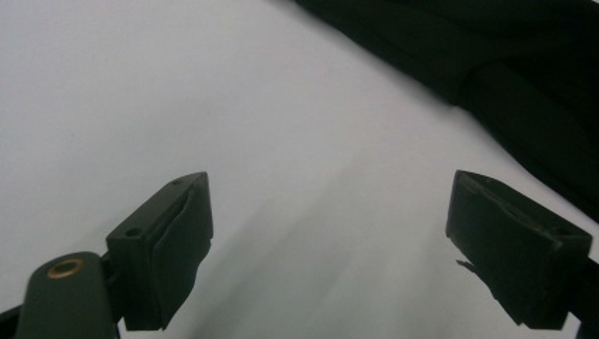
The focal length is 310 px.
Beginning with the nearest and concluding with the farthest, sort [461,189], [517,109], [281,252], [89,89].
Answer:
1. [461,189]
2. [281,252]
3. [89,89]
4. [517,109]

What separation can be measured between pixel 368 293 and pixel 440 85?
0.141m

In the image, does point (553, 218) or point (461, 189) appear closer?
point (553, 218)

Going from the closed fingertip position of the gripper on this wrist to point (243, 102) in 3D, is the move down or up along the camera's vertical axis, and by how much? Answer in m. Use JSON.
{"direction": "up", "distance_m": 0.045}

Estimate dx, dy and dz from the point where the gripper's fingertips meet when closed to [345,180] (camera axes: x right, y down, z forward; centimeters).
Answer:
(1.3, -0.2, 3.8)

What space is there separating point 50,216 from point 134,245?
0.300 ft

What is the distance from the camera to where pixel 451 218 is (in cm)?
9.4

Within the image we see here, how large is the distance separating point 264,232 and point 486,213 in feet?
0.276

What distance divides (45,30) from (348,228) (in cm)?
20.4

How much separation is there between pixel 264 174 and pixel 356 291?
66 millimetres

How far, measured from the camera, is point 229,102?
16.7 centimetres

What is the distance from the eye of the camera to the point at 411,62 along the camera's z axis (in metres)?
0.201

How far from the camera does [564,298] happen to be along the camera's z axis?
0.064 metres

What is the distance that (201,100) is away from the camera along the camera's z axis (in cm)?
16.6

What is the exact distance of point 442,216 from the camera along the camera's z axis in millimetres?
148

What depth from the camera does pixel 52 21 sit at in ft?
0.594

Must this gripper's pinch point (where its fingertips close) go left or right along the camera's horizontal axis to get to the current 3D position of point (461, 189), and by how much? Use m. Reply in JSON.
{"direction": "right", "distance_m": 0.037}

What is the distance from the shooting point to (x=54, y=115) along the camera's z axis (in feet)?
0.485

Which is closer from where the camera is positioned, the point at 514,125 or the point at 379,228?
the point at 379,228

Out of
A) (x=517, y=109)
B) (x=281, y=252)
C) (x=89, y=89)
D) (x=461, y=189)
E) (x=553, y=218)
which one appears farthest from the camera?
(x=517, y=109)

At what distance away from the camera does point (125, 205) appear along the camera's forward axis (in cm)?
13.0

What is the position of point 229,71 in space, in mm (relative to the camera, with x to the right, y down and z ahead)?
(-41, -58, 180)

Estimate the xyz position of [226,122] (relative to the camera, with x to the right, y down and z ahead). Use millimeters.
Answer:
(-38, -25, 160)

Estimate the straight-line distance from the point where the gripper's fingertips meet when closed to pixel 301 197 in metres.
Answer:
0.031

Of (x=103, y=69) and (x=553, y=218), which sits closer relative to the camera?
(x=553, y=218)

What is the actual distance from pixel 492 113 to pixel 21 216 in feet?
0.806

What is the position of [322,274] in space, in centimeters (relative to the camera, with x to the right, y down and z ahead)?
(0.9, 4.3, 12.6)
